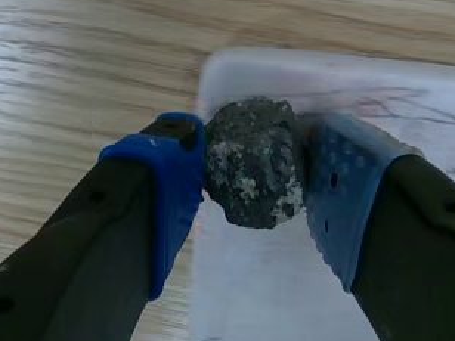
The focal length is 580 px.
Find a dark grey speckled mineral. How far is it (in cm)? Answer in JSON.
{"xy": [253, 161], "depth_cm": 12.7}
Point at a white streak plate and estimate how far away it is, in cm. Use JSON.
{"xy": [452, 136], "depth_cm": 11.8}
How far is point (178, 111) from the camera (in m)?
0.135
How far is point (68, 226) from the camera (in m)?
0.090
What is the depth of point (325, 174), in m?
0.128
